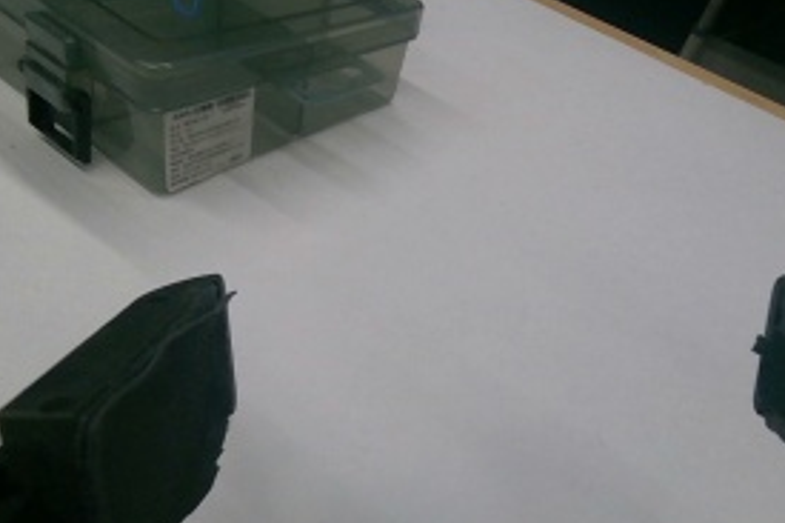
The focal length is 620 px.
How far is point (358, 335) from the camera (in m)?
0.18
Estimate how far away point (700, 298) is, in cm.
23.7
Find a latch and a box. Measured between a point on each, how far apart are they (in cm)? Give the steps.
Latch: pixel (58, 101), depth ~ 18.7 cm
Box: pixel (186, 38), depth ~ 18.6 cm
Gap across the image ~ 4.4 cm
Depth gap = 18.7 - 18.6 = 0.1 cm
Distance = sqrt(gap across the image**2 + depth gap**2) = sqrt(4.4**2 + 0.1**2) = 4.4 cm
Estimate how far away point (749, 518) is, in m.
0.17
